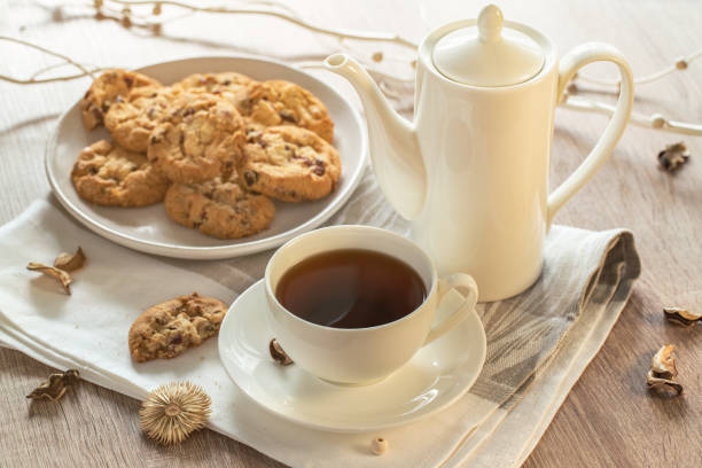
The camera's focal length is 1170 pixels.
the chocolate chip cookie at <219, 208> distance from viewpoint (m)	0.79
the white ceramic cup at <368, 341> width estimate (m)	0.09
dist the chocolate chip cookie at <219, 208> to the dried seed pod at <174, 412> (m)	0.18
